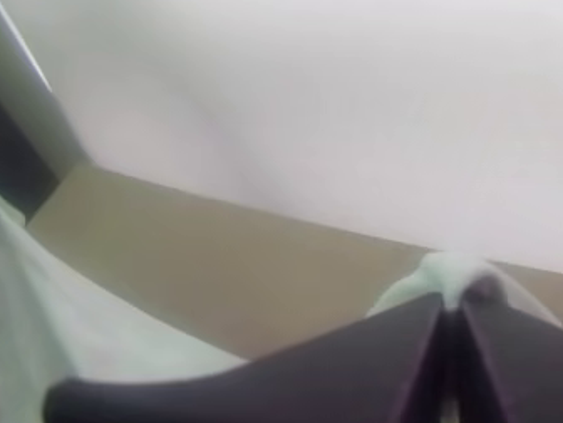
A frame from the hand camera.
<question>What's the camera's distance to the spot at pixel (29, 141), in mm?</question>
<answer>1694 mm.</answer>
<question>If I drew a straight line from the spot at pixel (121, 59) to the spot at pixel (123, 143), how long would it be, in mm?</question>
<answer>247 mm.</answer>
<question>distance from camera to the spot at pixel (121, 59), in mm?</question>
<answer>808 mm.</answer>
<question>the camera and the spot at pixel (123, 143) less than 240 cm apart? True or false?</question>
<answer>True.</answer>
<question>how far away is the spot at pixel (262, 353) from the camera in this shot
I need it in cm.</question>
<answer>46.2 cm.</answer>
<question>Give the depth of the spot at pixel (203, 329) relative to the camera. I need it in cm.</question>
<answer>50.8 cm.</answer>
